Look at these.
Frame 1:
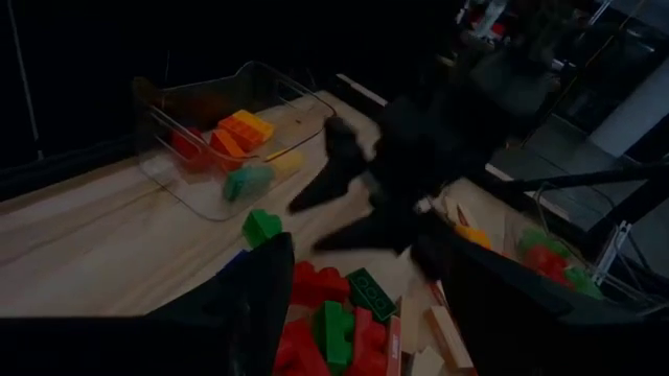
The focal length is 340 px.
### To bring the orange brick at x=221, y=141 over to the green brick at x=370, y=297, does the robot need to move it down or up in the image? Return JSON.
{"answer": "down"}

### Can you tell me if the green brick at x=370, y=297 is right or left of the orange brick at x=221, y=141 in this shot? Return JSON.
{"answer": "right"}

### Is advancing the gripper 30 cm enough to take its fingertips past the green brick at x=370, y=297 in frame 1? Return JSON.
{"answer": true}

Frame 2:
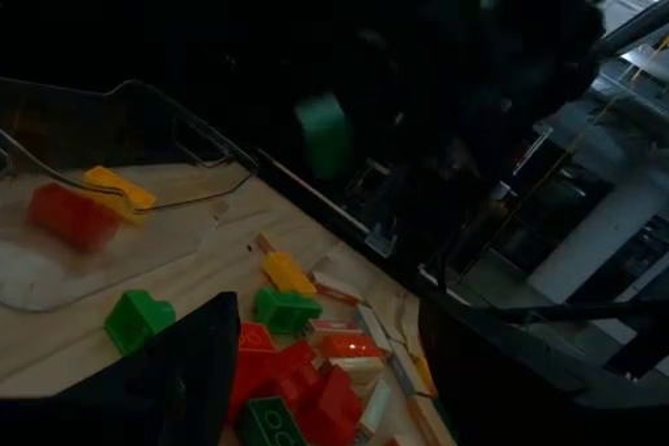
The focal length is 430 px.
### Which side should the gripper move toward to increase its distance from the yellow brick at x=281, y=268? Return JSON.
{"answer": "right"}

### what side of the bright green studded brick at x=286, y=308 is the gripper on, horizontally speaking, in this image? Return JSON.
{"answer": "right"}

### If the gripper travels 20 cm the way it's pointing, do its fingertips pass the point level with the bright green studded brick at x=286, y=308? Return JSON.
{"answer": false}

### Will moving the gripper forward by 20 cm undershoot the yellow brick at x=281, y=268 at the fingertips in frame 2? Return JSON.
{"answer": true}

